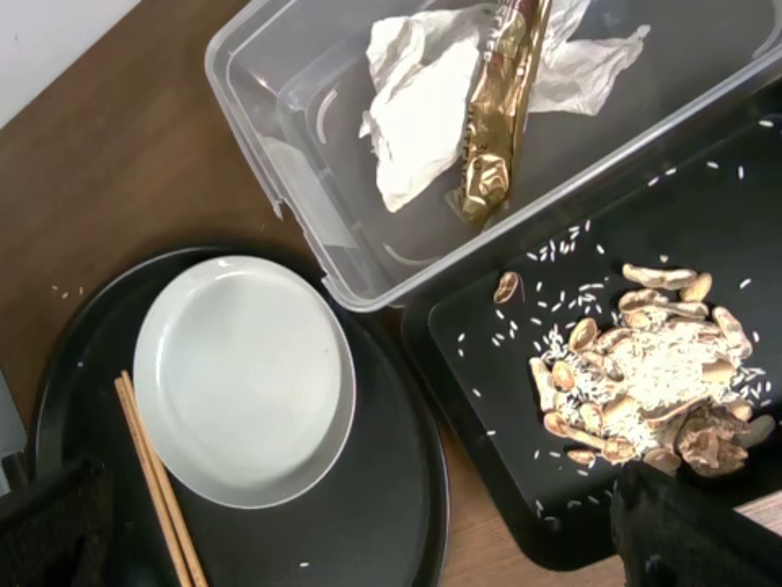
* **fingertip approach offset of the black rectangular tray at (766, 188):** 23.5 cm
* **the black rectangular tray at (766, 188) offset from gripper (L/R):** right by 23.8 cm
